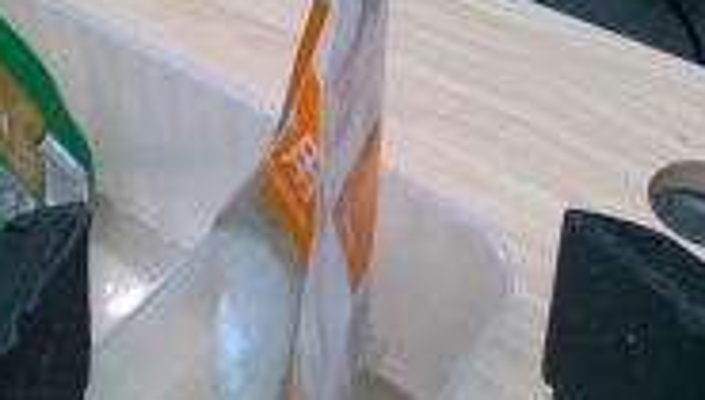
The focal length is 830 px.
What's the distance to pixel [379, 287] from the camera position? Give it in cm. Tell me briefly. -> Pixel [379, 287] has a depth from the camera of 27.9 centimetres.
How far does pixel [379, 287] sit from pixel [523, 192]? Give it in cm. Tell me briefly. -> Straight-line distance, pixel [523, 192] to pixel [379, 287]: 11.3 centimetres.
camera to pixel [482, 184] distance pls
Give it in cm. Use a full sentence. -> From the look of it, pixel [482, 184] is 36.8 centimetres from the camera.
Tell me the distance from the camera to pixel [161, 219]. Give it in cm. Use a full sentence. -> The estimated depth of pixel [161, 219] from the camera is 33.5 centimetres.
Which is nearer in depth, pixel [531, 306] or pixel [592, 97]? Use a full sentence. -> Looking at pixel [531, 306] and pixel [592, 97], the camera sits closer to pixel [531, 306].
